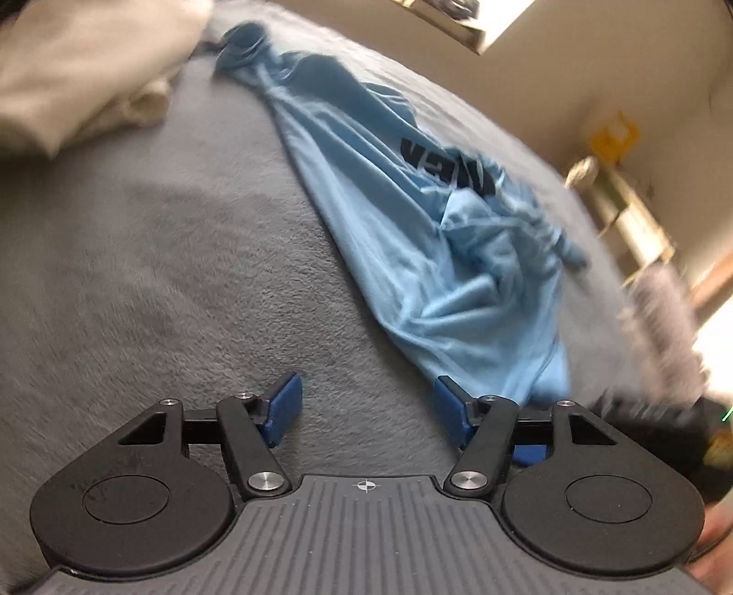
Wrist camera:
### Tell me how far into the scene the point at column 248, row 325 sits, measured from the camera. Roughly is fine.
13 cm

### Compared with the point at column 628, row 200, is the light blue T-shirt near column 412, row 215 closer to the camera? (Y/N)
Y

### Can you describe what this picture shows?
A two-fingered gripper with blue tips points toward a crumpled light blue garment lying on a dark grey fabric surface, with a beige cloth at the upper left.

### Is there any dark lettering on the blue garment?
Yes, there is.

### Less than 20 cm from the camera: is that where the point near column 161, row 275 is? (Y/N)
Y

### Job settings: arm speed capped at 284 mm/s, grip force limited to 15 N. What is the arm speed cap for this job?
284 mm/s

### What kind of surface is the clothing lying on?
It is lying on a dark grey, fabric-covered surface.

